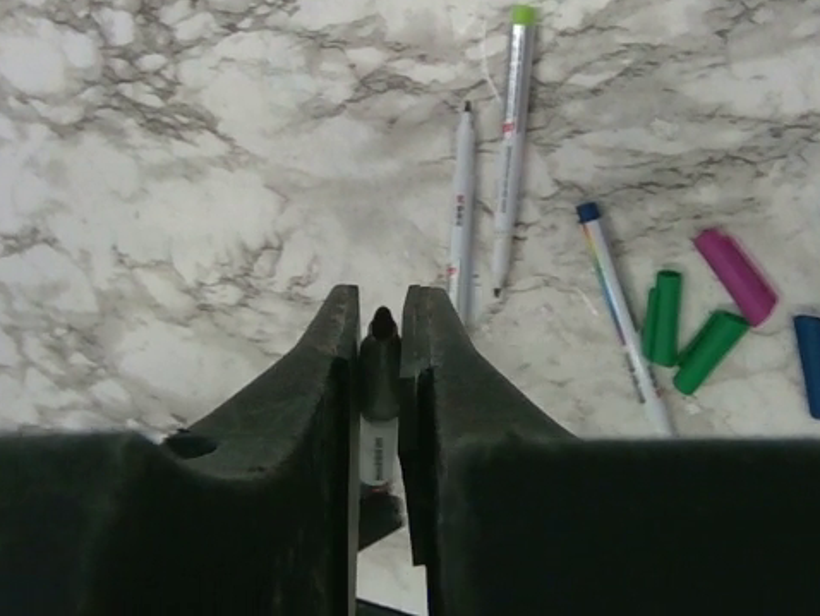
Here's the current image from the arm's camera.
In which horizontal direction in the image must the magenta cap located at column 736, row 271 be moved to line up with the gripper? Left
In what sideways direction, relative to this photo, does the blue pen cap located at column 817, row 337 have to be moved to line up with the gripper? Left
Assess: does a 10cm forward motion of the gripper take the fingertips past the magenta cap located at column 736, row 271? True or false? True
